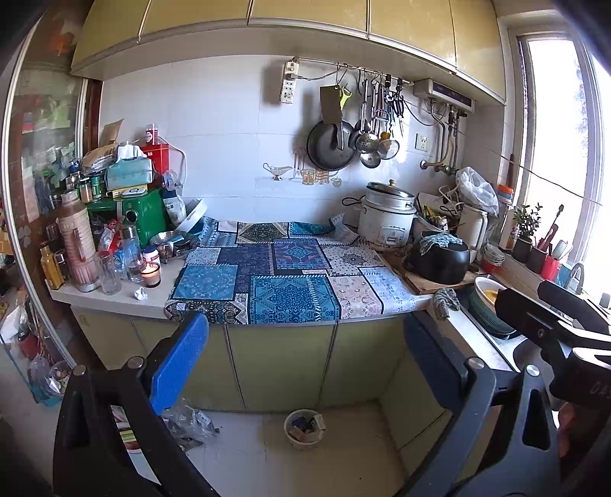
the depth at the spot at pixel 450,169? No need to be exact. That's 108 cm.
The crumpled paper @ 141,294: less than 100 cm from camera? yes
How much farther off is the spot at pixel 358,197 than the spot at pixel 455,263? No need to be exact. Close to 41 cm.
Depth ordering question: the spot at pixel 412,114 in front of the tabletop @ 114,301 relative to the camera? no
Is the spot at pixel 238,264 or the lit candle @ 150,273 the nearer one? The lit candle @ 150,273 is the nearer one.
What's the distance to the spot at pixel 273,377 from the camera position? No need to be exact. 78 cm.
